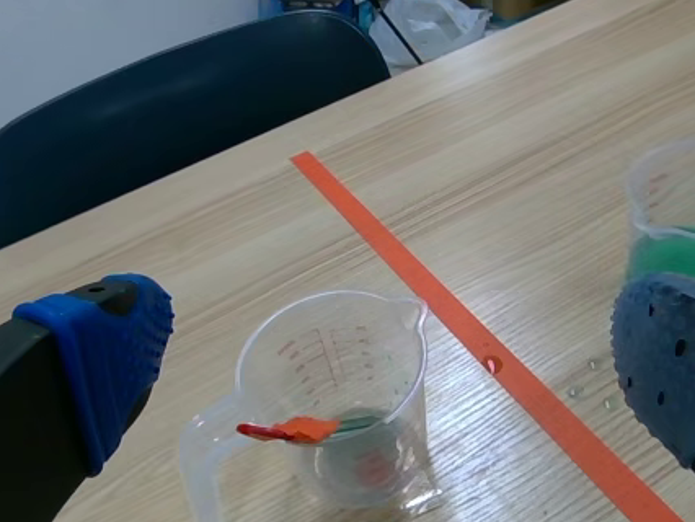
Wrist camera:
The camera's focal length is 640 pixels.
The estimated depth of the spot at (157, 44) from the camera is 146.0 cm.
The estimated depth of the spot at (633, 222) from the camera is 35.7 cm.
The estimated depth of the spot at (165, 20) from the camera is 151.1 cm.
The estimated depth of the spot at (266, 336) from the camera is 32.9 cm.
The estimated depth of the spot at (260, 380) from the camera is 32.2 cm.
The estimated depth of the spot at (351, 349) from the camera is 35.2 cm.
